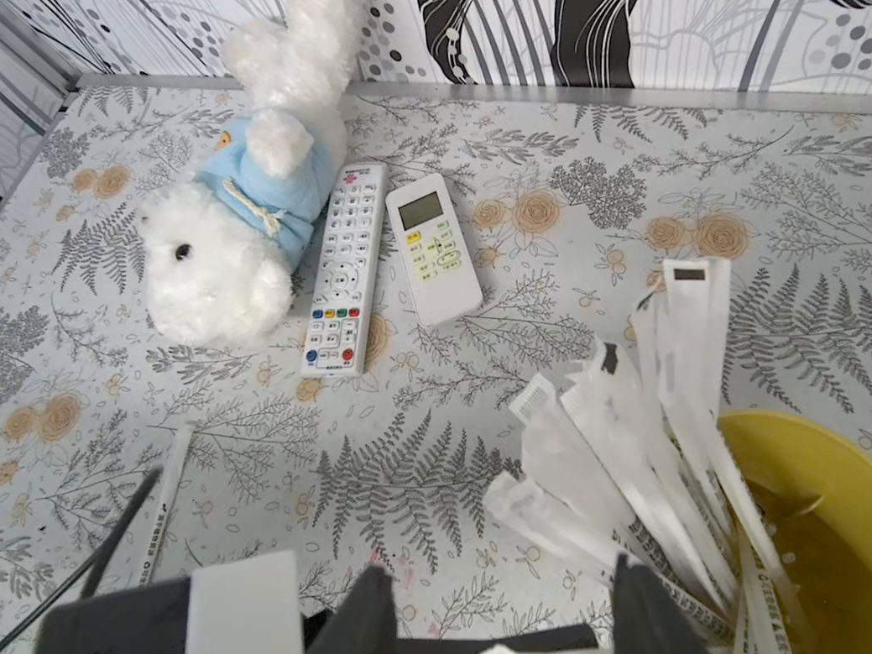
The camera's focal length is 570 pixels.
> Turn this photo 90° to the right: does the white plush toy at (230, 223) end up above or below the yellow cup at (868, 573)?
Above
> Suppose scene points in front of the lens get negative z values. Which object's z is the maximum of the two, the yellow cup at (868, 573) or the white plush toy at (230, 223)?
The yellow cup
> To put the yellow cup at (868, 573) on the opposite side of the white plush toy at (230, 223) in the camera's view, should it be moved right or left?
Left
> If two balls were rolled at equal speed straight from the camera, one to the yellow cup at (868, 573) and one to the white plush toy at (230, 223), which object would be hit first, the yellow cup at (868, 573) or the white plush toy at (230, 223)?
The yellow cup
